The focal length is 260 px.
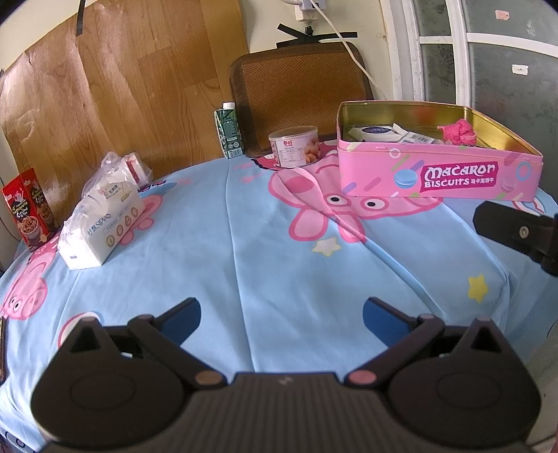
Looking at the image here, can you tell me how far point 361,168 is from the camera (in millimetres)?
276

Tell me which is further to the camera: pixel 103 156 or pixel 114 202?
pixel 103 156

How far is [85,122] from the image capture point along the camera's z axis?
459mm

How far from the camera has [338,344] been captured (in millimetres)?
164

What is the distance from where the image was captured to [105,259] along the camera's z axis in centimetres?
28.7

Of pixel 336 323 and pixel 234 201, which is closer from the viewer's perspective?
pixel 336 323

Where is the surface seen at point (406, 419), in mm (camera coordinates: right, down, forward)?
(24, 37, 39)

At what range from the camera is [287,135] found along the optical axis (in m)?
0.411

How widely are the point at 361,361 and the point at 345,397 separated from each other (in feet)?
0.390

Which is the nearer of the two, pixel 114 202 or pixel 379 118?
pixel 114 202

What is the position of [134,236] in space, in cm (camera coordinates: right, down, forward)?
(-21.3, -0.1, 32.3)

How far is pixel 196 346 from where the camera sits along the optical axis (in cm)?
17.4

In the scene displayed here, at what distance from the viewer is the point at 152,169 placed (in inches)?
22.69

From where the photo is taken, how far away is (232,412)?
44 millimetres

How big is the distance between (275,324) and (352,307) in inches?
2.31

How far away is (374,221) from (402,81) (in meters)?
0.597

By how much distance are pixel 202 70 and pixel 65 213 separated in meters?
0.545

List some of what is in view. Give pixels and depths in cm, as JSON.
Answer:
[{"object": "pink cloth", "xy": [458, 131], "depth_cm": 34.7}, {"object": "tablecloth", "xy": [272, 251], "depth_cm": 24.7}, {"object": "cartoon-pig cloth", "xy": [244, 244], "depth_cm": 26.0}, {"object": "pink biscuit tin", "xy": [435, 174], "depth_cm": 25.5}, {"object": "tissue pack", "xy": [100, 223], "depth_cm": 28.2}]
